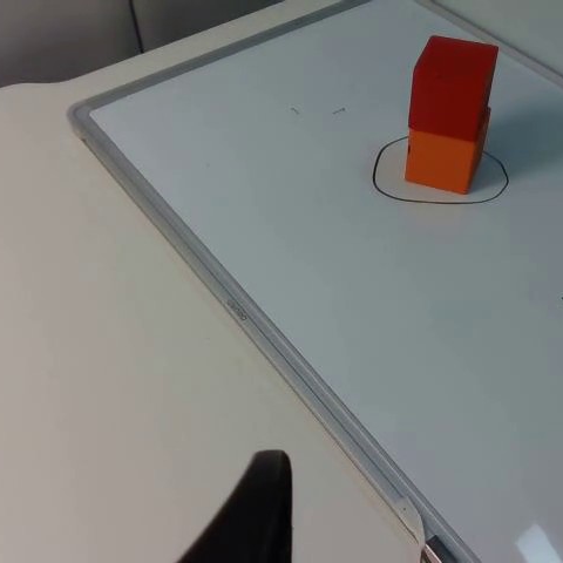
In reality, the red cube located at (x=452, y=80) is 5cm wide.
The estimated depth of the orange cube located at (x=446, y=158) from the camera is 54cm.
